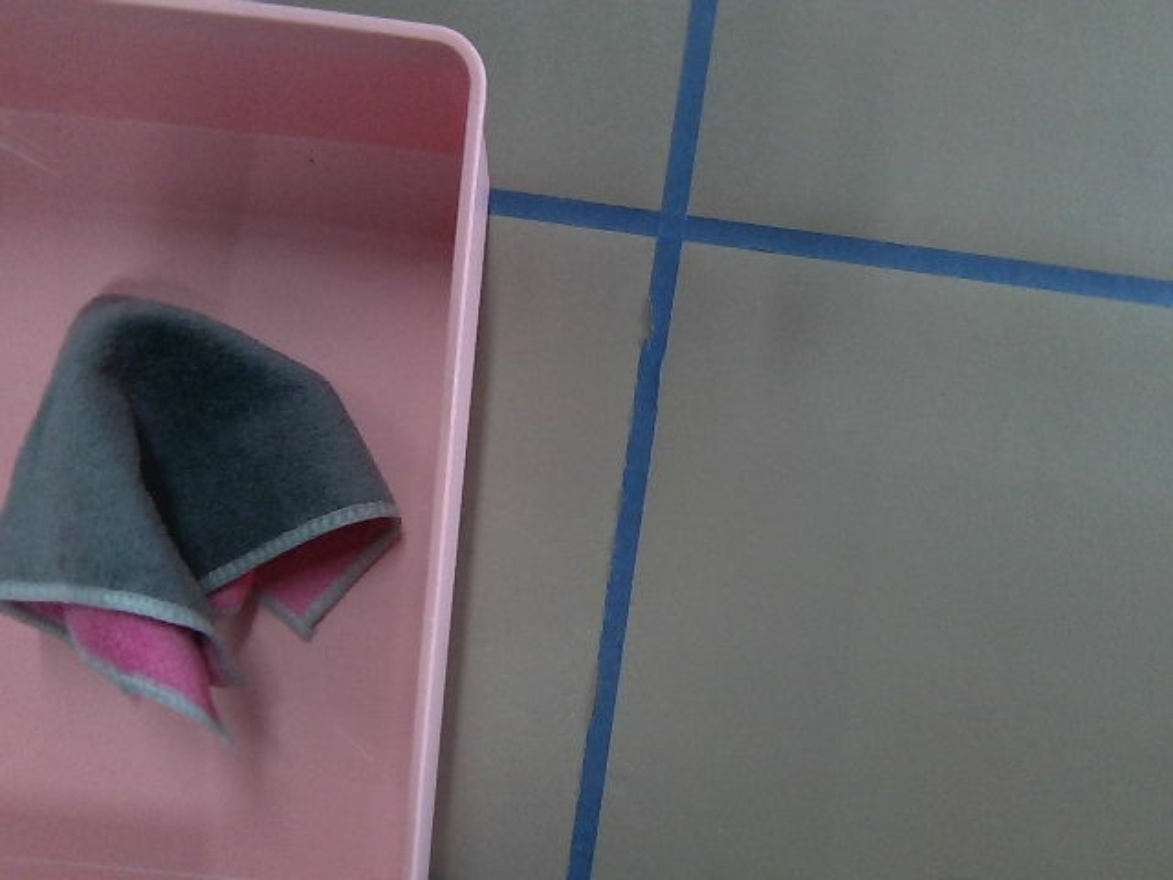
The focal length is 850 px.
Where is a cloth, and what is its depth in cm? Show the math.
Pixel: (182, 494)
Edges: (104, 673), (275, 351)
Apparent span = √((275 - 104)² + (673 - 351)²) = 365 px
Real span ≈ 12.9 cm
Distance from the camera = focal length · real span / apparent span = 850 · 12.9 / 365 = 30.0 cm
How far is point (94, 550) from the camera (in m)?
0.269
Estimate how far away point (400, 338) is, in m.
0.341
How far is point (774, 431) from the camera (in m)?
0.349
